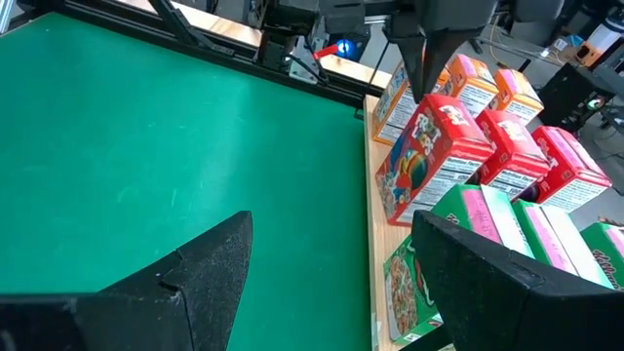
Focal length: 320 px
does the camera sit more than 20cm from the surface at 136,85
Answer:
Yes
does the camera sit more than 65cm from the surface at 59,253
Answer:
No
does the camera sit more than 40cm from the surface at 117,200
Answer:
No
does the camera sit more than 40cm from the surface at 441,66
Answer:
No
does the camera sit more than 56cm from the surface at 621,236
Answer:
No
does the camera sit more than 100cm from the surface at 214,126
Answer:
No
